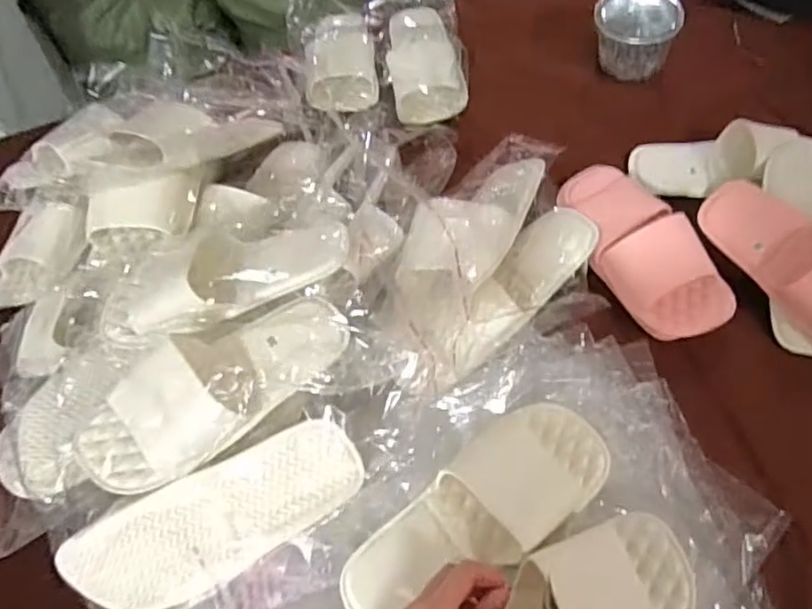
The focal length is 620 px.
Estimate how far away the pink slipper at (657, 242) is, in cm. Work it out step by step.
Edges: (593, 166), (697, 336)
Real size parallel to the image plane ≈ 21.8 cm
Apparent size = √((697 - 593)² + (336 - 166)²) = 199 px
Depth = focal length × real size / apparent size = 620 × 21.8 / 199 = 67.9 cm
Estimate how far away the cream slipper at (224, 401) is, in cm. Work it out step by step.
Edges: (91, 479), (321, 299)
Real size parallel to the image plane ≈ 24.3 cm
Apparent size = √((321 - 91)² + (479 - 299)²) = 292 px
Depth = focal length × real size / apparent size = 620 × 24.3 / 292 = 51.6 cm
